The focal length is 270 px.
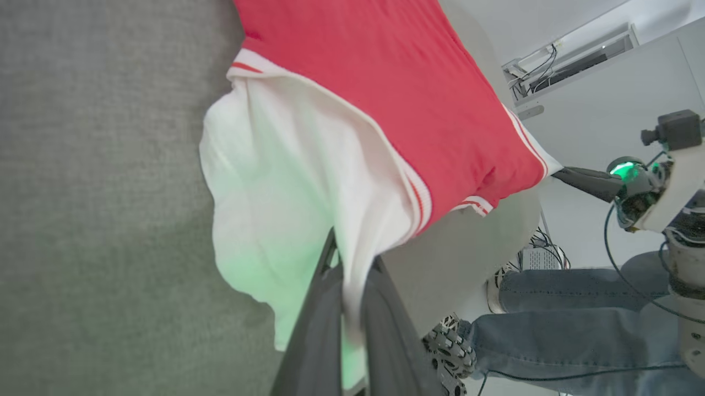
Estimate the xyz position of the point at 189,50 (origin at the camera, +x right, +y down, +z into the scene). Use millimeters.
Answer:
(-91, -79, 148)

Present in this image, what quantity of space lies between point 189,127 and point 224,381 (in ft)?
0.44

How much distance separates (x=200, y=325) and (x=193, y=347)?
0.034 feet

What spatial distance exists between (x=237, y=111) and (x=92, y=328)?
4.60 inches

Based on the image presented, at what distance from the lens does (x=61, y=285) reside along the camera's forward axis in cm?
10.3

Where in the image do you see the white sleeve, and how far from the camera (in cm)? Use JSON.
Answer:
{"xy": [275, 193], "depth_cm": 14.6}

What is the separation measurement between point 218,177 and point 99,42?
8.5 cm

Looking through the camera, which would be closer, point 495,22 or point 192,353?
point 192,353

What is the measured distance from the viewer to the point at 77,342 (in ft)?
0.34

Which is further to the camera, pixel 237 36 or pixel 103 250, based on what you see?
pixel 237 36

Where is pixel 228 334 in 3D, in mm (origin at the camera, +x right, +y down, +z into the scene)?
(-64, 75, 140)

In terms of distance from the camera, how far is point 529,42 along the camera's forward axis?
0.99m

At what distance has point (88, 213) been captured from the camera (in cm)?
11.1

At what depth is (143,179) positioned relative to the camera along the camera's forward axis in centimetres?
12.5

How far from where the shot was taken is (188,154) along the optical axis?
0.14 m

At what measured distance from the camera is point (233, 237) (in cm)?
13.9

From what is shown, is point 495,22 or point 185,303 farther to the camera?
point 495,22

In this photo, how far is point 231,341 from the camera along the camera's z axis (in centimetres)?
14.1
